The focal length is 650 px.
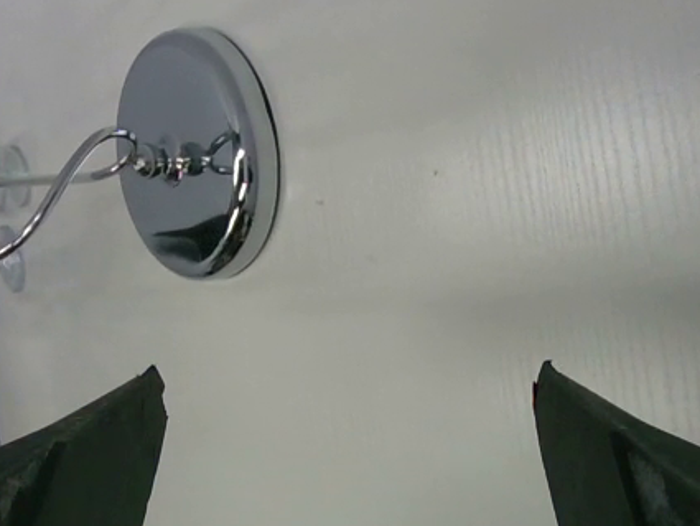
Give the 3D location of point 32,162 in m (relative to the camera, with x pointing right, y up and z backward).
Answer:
(-0.285, 0.090, -0.596)

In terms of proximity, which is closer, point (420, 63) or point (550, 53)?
point (550, 53)

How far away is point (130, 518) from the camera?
0.13 meters

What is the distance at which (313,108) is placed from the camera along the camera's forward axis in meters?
0.33

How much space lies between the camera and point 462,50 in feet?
0.86

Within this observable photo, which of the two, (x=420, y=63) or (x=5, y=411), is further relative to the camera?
(x=5, y=411)

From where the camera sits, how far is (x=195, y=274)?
397mm

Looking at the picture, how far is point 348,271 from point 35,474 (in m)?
0.24

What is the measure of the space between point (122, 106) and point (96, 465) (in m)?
0.35

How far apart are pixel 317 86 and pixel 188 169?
0.10 metres

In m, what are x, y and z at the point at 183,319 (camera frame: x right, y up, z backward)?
(-0.114, -0.039, -0.449)

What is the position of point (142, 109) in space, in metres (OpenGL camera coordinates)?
(-0.125, 0.092, -0.401)

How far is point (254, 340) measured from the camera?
39.3 centimetres

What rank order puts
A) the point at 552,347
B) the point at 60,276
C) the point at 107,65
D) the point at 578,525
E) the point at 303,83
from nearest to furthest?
the point at 578,525 → the point at 552,347 → the point at 303,83 → the point at 107,65 → the point at 60,276

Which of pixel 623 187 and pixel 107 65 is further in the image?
pixel 107 65

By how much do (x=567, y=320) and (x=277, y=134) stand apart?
18.5 centimetres

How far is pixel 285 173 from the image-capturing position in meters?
0.35

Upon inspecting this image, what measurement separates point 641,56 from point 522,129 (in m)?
0.05

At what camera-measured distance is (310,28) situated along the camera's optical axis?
323mm

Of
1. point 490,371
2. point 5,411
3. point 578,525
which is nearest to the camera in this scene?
point 578,525

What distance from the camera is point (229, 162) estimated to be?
1.157 feet

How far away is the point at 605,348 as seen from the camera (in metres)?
0.24
